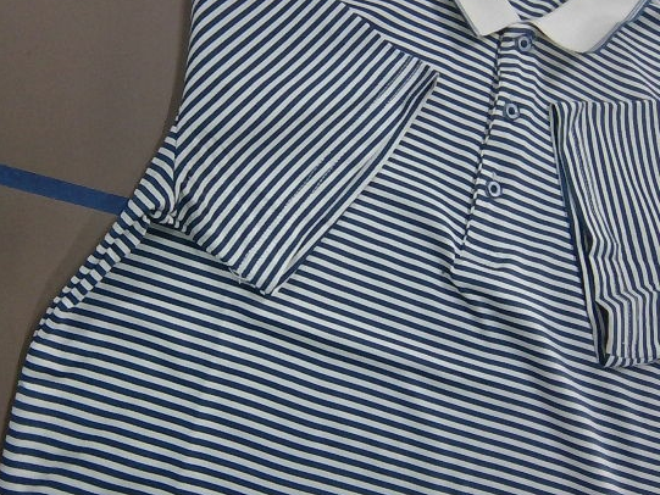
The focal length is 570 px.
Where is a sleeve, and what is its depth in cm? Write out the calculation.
Location: (606, 142)
Endpoints: (605, 101), (605, 365)
Size in the image = 365 − 101 = 264 px
True size ≈ 16.9 cm
Distance = focal length × true size ÷ size in the image = 570 × 16.9 ÷ 264 = 36.5 cm
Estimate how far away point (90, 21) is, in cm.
30.6
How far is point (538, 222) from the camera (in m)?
0.348
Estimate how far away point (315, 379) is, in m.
0.302
